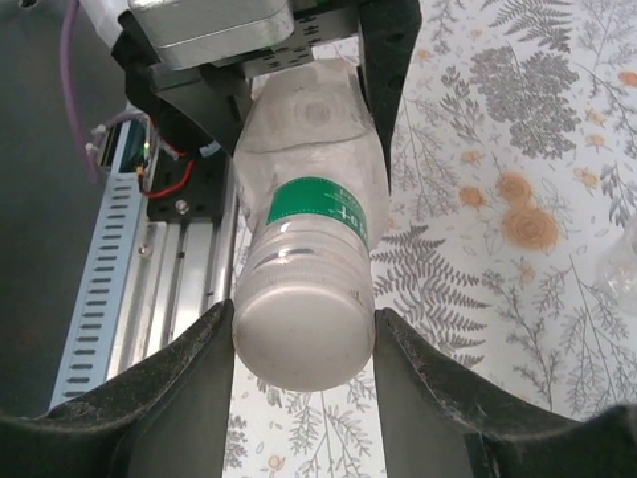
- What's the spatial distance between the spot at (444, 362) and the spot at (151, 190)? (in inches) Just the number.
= 16.9
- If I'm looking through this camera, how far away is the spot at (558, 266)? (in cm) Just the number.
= 42.5
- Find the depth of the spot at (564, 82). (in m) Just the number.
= 0.529
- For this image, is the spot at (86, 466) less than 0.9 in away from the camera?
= no
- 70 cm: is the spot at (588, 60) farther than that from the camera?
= no
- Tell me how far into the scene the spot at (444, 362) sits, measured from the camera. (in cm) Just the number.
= 10.1
